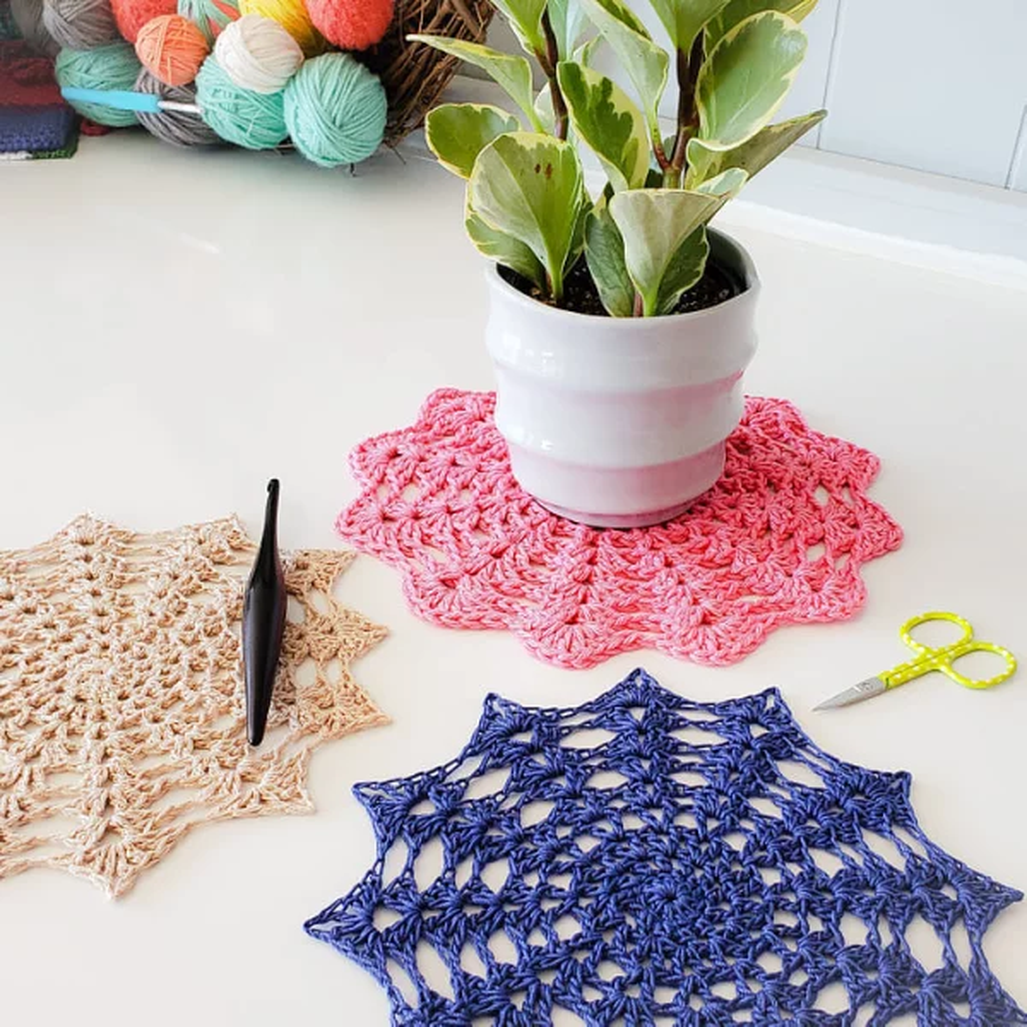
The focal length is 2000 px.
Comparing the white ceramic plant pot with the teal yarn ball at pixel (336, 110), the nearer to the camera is the white ceramic plant pot.
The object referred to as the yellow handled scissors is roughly 9 cm long.
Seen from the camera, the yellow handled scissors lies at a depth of 91 cm.
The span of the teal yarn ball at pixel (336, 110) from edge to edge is 7 cm.
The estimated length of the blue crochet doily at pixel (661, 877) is 29 cm.
